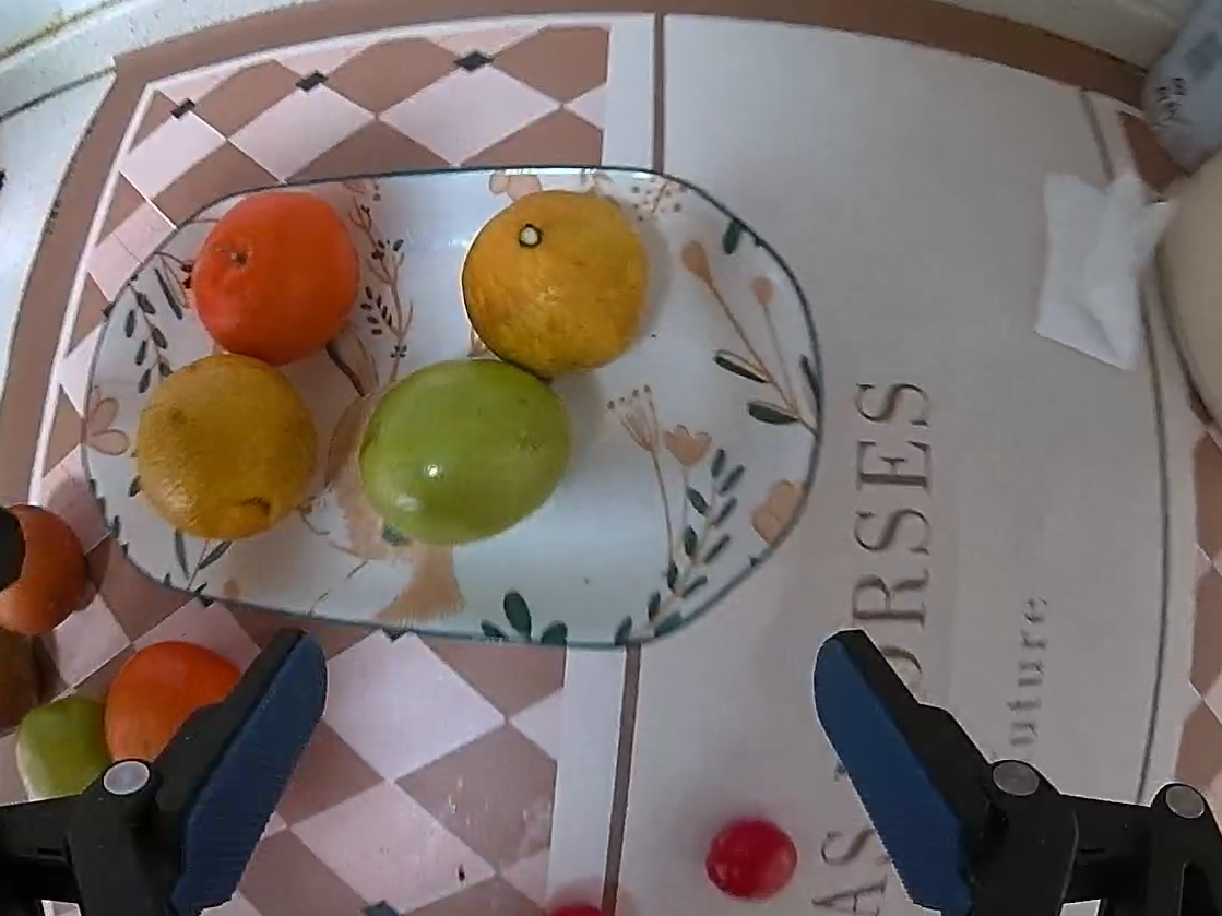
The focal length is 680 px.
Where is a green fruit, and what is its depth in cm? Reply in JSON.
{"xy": [465, 447], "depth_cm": 18.3}
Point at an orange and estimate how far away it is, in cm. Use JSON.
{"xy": [277, 270], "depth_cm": 20.2}
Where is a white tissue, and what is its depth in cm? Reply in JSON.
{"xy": [1103, 235], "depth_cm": 20.2}
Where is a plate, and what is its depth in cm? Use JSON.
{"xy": [696, 437], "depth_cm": 22.2}
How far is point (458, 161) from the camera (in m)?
0.26
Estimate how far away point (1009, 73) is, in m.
0.24
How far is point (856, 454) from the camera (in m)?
0.22
